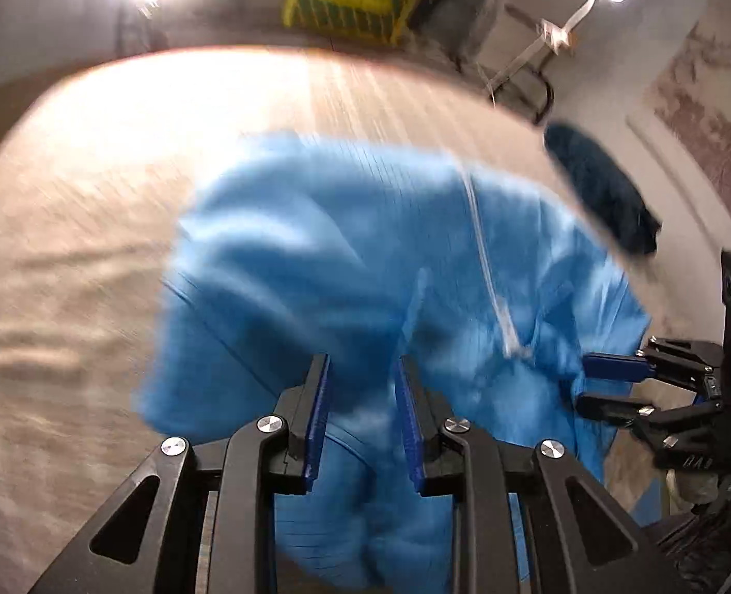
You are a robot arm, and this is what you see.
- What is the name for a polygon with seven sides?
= A heptagon
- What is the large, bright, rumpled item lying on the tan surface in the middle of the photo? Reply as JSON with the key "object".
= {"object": "blue fabric item, likely a garment"}
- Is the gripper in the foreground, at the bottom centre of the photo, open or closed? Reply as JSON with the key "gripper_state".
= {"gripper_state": "open"}
- What's the distance between the blue zip-front garment at <319, 268> and the dark blue cloth at <603, 189>? Give it in centimetres.
= 49.2
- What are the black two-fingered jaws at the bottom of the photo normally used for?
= Grasping and holding objects
